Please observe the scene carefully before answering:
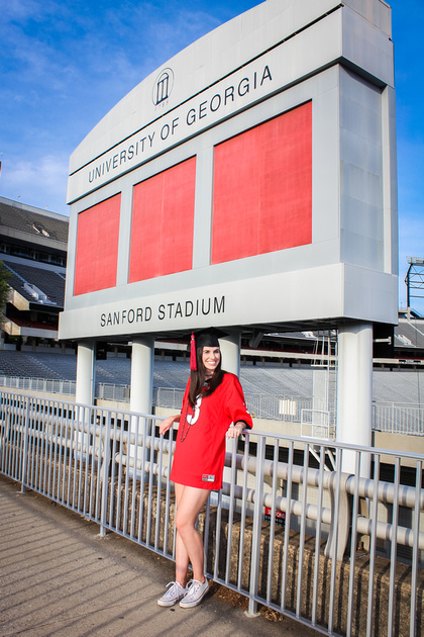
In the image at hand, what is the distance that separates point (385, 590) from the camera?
99.5 inches

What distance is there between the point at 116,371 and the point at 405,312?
5108cm

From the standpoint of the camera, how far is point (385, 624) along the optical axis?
2502 mm

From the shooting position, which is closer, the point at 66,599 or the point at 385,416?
the point at 66,599

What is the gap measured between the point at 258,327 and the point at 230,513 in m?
6.89

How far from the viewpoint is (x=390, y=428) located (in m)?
13.8

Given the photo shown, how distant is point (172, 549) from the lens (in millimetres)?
3725

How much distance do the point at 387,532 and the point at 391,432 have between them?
11.4m

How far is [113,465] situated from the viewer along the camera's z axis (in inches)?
171

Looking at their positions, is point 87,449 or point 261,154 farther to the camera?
point 261,154

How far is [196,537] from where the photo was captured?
9.94ft

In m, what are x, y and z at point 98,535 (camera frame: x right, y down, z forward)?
(-1.04, 1.99, 4.29)

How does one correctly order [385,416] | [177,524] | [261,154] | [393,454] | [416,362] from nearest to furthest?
[393,454], [177,524], [261,154], [385,416], [416,362]

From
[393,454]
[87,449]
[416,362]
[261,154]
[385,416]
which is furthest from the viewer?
[416,362]

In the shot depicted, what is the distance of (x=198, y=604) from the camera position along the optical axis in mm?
3080

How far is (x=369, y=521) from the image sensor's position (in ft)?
8.78

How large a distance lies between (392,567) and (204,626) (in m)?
1.22

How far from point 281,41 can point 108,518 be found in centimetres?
919

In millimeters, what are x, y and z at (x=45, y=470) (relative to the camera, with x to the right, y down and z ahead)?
(-1877, 1717, 5277)

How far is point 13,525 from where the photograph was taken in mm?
4508

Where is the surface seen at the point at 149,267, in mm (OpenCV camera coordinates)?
(-1662, -1365, 12500)

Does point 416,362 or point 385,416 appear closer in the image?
point 385,416

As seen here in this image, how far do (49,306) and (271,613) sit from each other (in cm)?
4128
